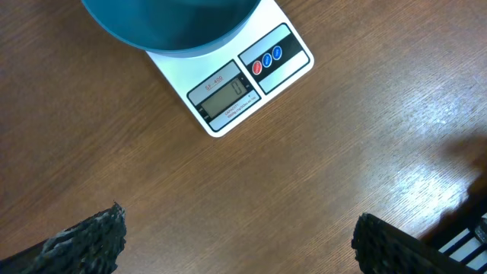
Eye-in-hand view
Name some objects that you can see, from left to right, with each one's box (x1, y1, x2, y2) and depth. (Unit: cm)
blue plastic bowl: [82, 0, 260, 53]; 26.4 cm
white digital kitchen scale: [148, 0, 314, 137]; 28.4 cm

